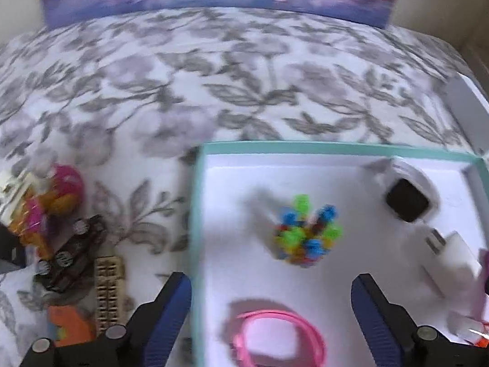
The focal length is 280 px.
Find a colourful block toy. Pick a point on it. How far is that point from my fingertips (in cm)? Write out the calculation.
Where the fingertips would meet: pixel (267, 274), depth ≈ 13.1 cm
Colourful block toy: pixel (302, 243), depth ≈ 17.0 cm
Forward = object depth − fingertip depth = 17.0 − 13.1 = 3.9 cm
Right of the fingertips ≈ 2.2 cm
Down from the fingertips ≈ -0.9 cm
Straight-line distance = √(forward² + right² + down²) = √(3.9² + 2.2² + (-0.9)²) = 4.6 cm
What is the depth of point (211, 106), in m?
0.250
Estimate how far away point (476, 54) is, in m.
0.416
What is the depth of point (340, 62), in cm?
30.6
